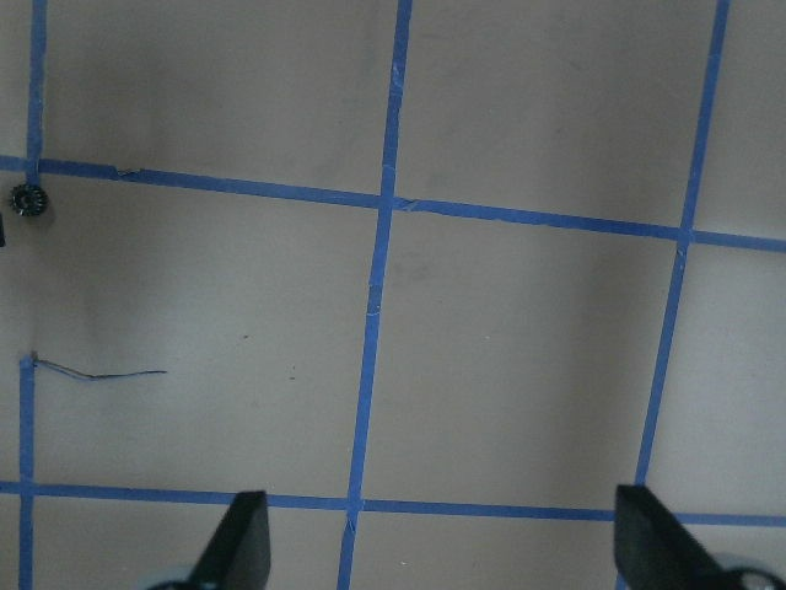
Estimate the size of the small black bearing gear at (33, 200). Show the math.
Real size ≈ 2.5 cm
Edges: (10, 200), (47, 200)
Size in pixels = 47 - 10 = 37 px
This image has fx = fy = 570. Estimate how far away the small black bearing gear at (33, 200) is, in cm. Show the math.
Depth = focal length · real size / size in pixels = 570 · 2.5 / 37 = 38.5 cm
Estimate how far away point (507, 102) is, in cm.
42.1
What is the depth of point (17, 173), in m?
0.394
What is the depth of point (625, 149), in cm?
43.5
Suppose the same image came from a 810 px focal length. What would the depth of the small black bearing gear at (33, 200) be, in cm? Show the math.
Depth = focal length · real size / size in pixels = 810 · 2.5 / 37 = 54.7 cm
